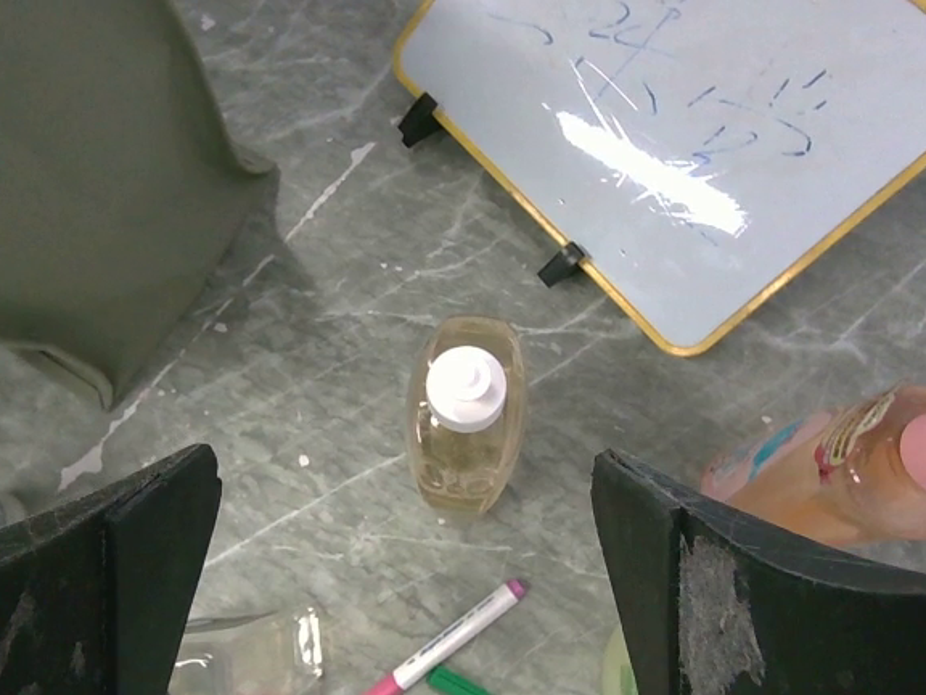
Compared with the jaws, the orange bottle at (827, 467) is off to the right.
Compared with the jaws, the whiteboard at (674, 145) is off to the right.
